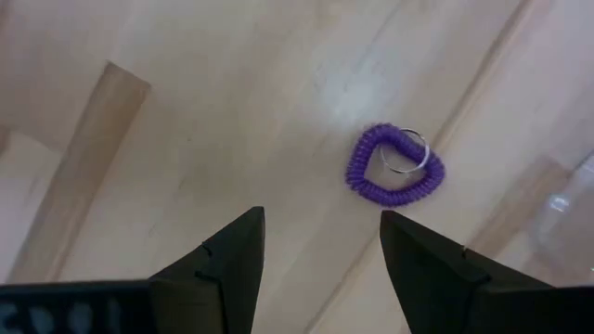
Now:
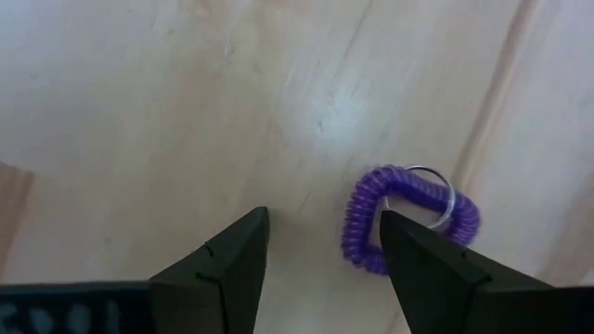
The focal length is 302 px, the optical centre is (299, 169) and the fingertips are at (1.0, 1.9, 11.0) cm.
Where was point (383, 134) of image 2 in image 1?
[388, 102]
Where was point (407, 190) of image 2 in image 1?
[397, 143]
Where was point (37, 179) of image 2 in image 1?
[152, 90]
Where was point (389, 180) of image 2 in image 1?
[386, 134]
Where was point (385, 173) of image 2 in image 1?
[385, 129]
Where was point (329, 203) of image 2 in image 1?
[341, 144]
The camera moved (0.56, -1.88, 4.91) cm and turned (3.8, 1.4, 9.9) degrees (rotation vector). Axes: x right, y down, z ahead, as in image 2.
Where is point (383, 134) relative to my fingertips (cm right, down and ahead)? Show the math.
Match in image 1: (388, 102)
Lens distortion: small
Corrected for the turn = (388, 102) rotated by (-3.8, -1.4, -9.9) degrees = (368, 110)
Parallax in y = 110 − 134 = -24 px
Pixels from centre = 110 − 169 = -59 px
Depth = (focal length × move down − pixels from centre × move ahead) / parallax = (302 × (-1.88) − (-59) × 4.91) / (-24) = (-567.76 − (-289.69)) / (-24) = -278.07 / (-24) = 11.6 cm
Right of the camera = (x − centre x) × depth / focal length = (383 − 299) × 11.6 / 302 = 3.2 cm
Down from the camera = (y − centre y) × depth / focal length = (134 − 169) × 11.6 / 302 = -1.3 cm
Offset = (right, down, depth) − fingertips = (3.2, -1.3, 11.6) − (1.0, 1.9, 11.0) = (2.2, -3.2, 0.6) cm
Would closing now pinch that exact spot? no
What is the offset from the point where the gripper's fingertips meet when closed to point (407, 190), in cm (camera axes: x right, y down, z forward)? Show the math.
Match in image 1: (397, 143)
Lens distortion: small
Corrected for the turn = (397, 143) rotated by (-3.8, -1.4, -9.9) degrees = (384, 148)
Parallax in y = 148 − 190 = -42 px
Pixels from centre = 148 − 169 = -21 px
Depth = (focal length × move down − pixels from centre × move ahead) / parallax = (302 × (-1.88) − (-21) × 4.91) / (-42) = (-567.76 − (-103.11)) / (-42) = -464.65 / (-42) = 11.1 cm
Right of the camera = (x − centre x) × depth / focal length = (407 − 299) × 11.1 / 302 = 4.0 cm
Down from the camera = (y − centre y) × depth / focal length = (190 − 169) × 11.1 / 302 = 0.8 cm
Offset = (right, down, depth) − fingertips = (4.0, 0.8, 11.1) − (1.0, 1.9, 11.0) = (3.0, -1.1, 0.1) cm
Would closing now pinch that exact spot? maybe
